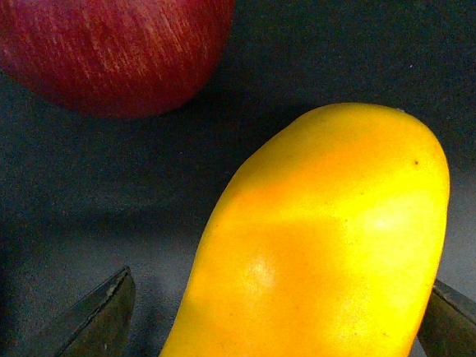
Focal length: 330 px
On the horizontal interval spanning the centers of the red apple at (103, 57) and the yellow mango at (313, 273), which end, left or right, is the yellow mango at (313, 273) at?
right
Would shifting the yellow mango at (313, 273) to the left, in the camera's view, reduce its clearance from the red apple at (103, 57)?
yes
